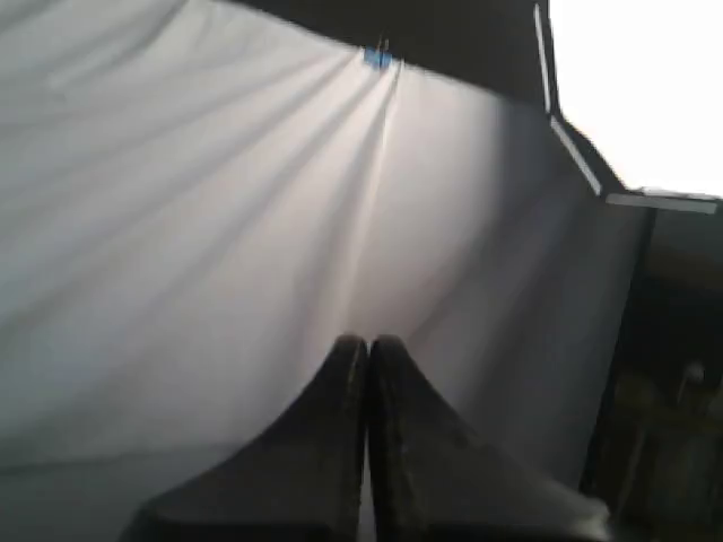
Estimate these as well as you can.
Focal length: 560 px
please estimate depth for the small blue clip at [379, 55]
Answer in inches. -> 39.1 inches
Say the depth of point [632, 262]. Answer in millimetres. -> 1047 millimetres
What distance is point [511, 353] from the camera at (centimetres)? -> 103.9 centimetres
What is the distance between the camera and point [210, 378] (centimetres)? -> 99.9 centimetres
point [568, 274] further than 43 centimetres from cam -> Yep
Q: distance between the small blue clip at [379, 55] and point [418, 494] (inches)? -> 39.6 inches
